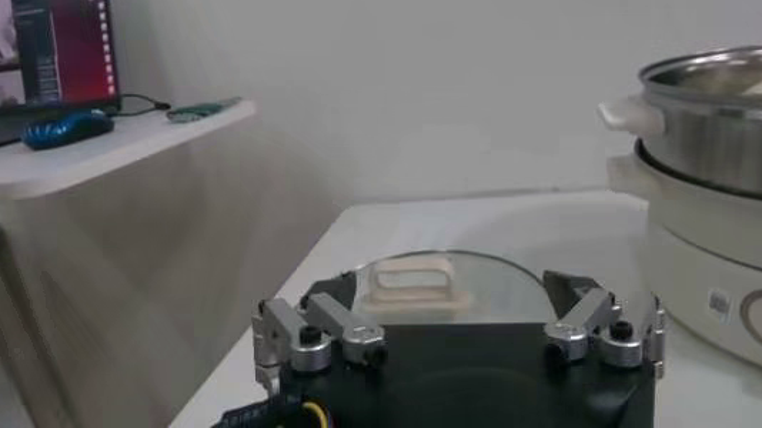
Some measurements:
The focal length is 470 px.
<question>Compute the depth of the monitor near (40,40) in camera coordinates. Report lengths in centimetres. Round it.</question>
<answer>76</answer>
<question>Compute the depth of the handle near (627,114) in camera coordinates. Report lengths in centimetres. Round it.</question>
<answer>39</answer>
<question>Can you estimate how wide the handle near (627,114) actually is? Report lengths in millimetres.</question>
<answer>52</answer>
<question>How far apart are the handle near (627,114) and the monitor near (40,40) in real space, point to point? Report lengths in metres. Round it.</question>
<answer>0.89</answer>
